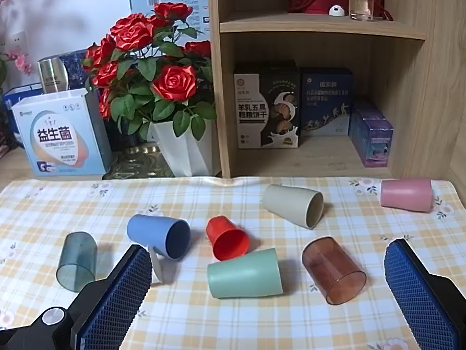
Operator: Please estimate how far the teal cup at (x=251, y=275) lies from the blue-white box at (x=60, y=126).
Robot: 67.2 cm.
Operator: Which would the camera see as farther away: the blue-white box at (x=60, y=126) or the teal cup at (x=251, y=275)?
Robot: The blue-white box.
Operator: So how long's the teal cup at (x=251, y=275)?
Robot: 10.6 cm.
